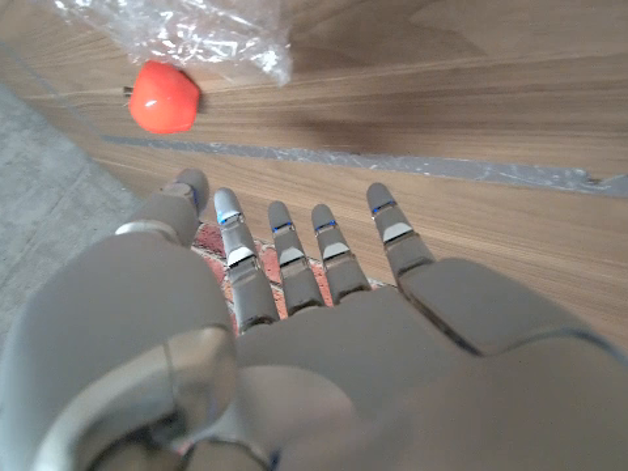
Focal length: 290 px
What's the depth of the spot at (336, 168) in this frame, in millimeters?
283 mm

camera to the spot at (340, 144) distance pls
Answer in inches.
9.9 in

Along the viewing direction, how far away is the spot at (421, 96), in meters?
0.188 m

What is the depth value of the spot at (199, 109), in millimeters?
293 mm

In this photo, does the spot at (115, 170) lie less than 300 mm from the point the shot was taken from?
no

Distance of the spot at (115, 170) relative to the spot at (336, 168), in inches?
25.3 in

